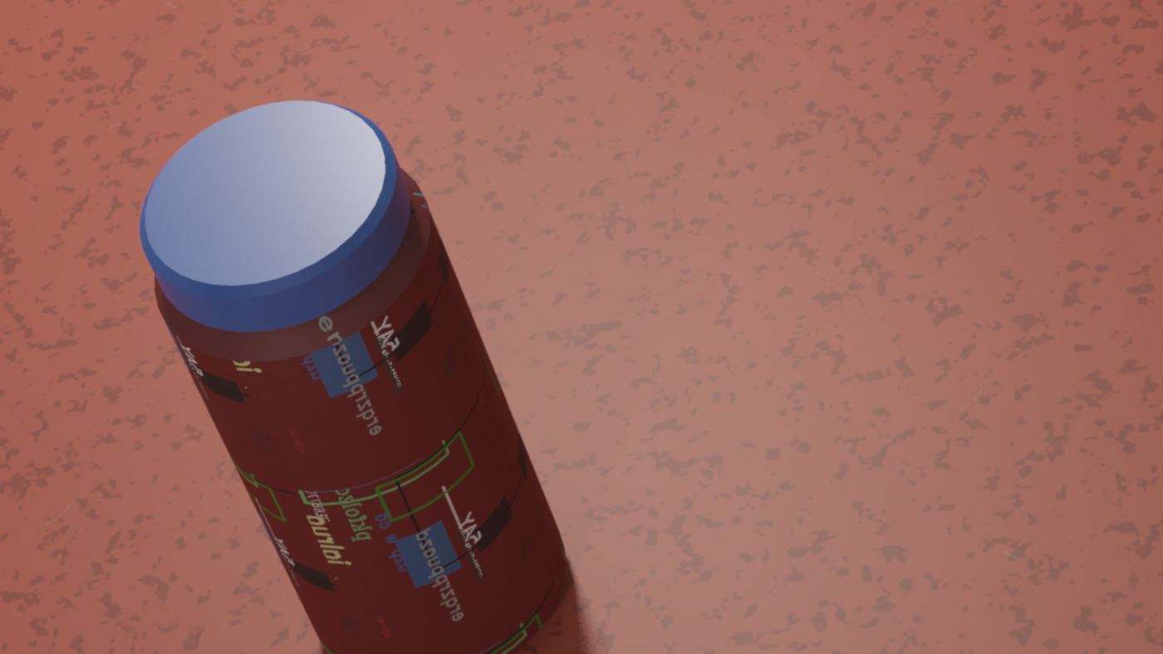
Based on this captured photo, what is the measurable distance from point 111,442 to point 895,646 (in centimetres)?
22.8

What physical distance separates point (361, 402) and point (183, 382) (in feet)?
0.59

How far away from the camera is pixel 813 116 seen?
42.77 inches

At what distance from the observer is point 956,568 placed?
97.4 centimetres

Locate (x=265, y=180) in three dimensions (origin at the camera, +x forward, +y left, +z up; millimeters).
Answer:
(904, 69, 32)

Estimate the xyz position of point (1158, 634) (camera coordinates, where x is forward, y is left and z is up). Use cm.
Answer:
(94.7, -13.3, -7.1)

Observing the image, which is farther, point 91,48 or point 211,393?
point 91,48

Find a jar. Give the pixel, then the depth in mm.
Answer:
(351, 384), 904 mm

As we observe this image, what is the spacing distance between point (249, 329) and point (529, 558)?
11.4 centimetres

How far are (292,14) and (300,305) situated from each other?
0.29 meters

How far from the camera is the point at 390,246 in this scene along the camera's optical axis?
35.26 inches

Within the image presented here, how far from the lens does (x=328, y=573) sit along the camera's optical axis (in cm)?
95.4

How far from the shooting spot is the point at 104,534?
1.05 metres

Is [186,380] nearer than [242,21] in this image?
Yes

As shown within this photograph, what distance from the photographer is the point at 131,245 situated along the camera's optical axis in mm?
1119

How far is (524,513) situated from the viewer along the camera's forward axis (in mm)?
967

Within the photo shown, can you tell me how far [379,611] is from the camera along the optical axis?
0.96 meters

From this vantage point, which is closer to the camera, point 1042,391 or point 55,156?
point 1042,391
